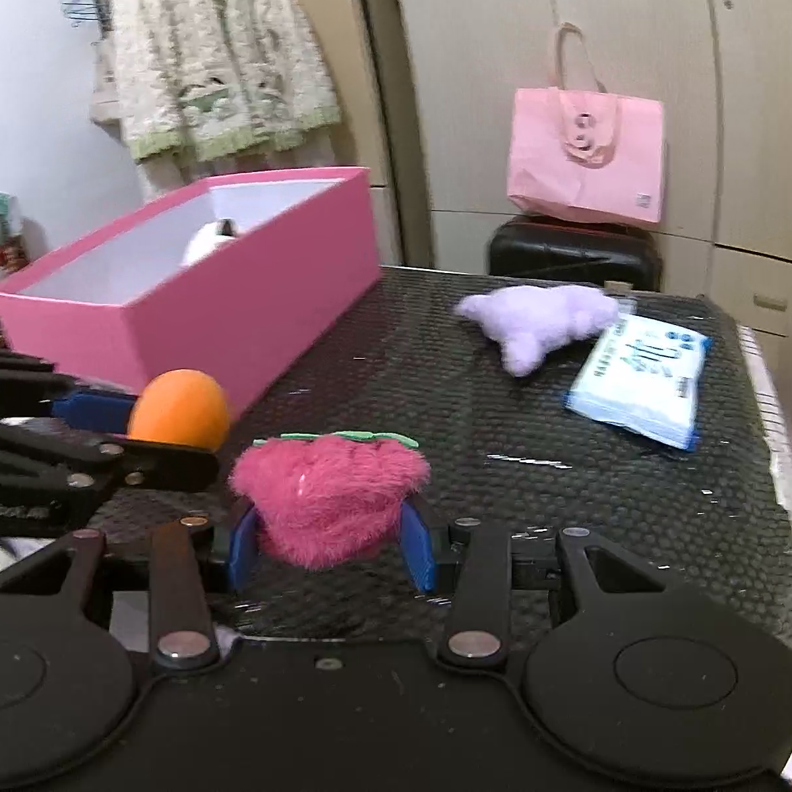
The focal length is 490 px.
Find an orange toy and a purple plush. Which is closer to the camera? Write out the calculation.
Orange toy: at (182, 406), depth ≈ 18.8 cm
Purple plush: at (531, 323), depth ≈ 29.7 cm
Depths: 18.8 < 29.7
Answer: orange toy
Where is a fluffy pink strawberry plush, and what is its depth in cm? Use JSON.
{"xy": [329, 495], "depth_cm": 12.5}
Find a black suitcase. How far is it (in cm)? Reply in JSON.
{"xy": [534, 248], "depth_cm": 84.9}
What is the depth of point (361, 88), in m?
1.124
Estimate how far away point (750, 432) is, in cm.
21.9
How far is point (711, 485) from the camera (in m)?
0.201
